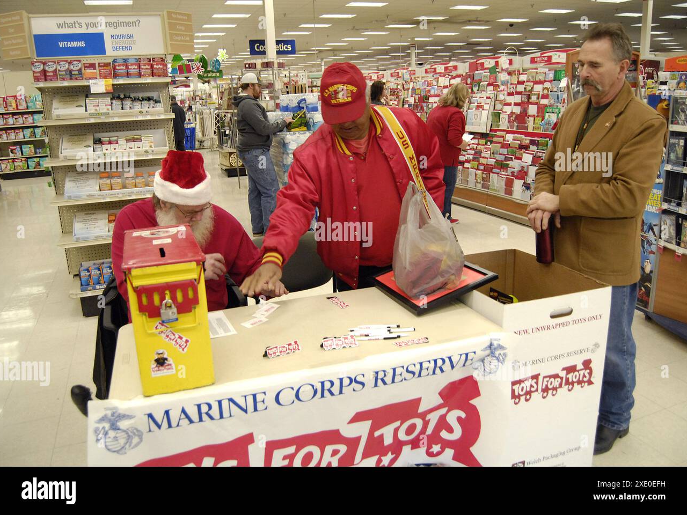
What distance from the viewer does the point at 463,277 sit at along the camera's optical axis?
1740 mm

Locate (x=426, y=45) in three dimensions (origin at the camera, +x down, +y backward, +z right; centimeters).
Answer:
(-938, -2291, 368)

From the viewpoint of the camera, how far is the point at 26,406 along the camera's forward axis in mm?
2996

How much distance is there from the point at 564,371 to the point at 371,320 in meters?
0.63

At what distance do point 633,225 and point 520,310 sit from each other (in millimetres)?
876

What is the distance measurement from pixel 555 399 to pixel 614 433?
1003 mm

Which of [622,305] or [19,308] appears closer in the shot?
[622,305]

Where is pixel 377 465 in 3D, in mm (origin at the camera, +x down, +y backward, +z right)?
(579, -1437, 95)

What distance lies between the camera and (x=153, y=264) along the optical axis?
1123 mm

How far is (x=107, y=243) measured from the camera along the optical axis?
4426 millimetres

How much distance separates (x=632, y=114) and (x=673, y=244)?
206 centimetres

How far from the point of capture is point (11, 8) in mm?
12203

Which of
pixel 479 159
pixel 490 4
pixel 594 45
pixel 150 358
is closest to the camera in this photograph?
pixel 150 358

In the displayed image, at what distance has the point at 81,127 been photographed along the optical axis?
14.7 feet

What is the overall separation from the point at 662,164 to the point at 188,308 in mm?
3631

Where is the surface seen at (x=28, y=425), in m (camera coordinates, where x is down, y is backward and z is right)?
(0.91, -2.80, -1.71)

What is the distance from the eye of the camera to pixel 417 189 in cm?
174

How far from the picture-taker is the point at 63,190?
4547 millimetres

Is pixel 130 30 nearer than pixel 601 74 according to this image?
No

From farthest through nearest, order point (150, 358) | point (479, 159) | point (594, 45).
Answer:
point (479, 159), point (594, 45), point (150, 358)

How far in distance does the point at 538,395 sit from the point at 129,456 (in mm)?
1161

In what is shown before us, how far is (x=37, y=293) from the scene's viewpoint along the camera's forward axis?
4.90 meters

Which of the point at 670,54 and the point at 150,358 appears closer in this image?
the point at 150,358
